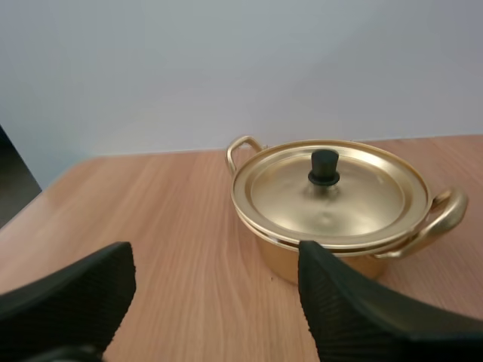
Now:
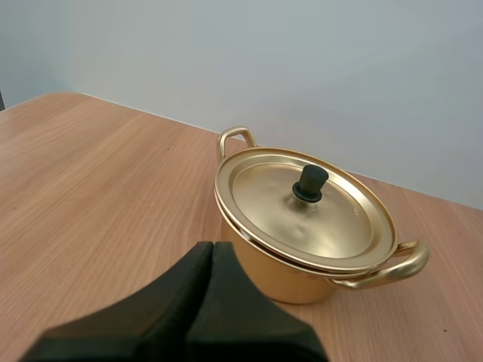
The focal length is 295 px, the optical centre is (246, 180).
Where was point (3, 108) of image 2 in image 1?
[40, 190]
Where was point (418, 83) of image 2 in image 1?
[406, 28]
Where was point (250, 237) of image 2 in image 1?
[278, 240]
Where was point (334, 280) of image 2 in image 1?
[376, 254]
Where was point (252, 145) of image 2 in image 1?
[259, 149]
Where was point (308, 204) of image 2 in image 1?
[328, 188]
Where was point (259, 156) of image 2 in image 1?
[267, 158]
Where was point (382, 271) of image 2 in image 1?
[422, 231]
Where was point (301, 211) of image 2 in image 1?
[323, 197]
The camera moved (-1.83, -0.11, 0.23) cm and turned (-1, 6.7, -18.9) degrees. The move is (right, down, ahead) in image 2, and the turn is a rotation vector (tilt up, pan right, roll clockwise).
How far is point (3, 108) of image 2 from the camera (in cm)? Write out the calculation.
Match in image 1: (40, 190)
Lens distortion: small
Corrected for the turn = (40, 190) rotated by (1, -6.7, 18.9) degrees = (-6, 106)
Disparity in x = -6 - 3 = -9 px, too small to triangulate
Depth ≈ 52.0 cm
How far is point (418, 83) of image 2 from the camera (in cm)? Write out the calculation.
Match in image 1: (406, 28)
Lens distortion: small
Corrected for the turn = (406, 28) rotated by (1, -6.7, 18.9) degrees = (404, 83)
Disparity in x = 404 - 418 = -14 px
Pixels from centre = 404 - 246 = 158 px
Depth = (focal length · move right - pixels from centre · move ahead) / disparity = (295 · (-1.83) - 158 · 0.23) / (-14) = (-539.85 - 36.34) / (-14) = -576.19 / (-14) = 41.2 cm
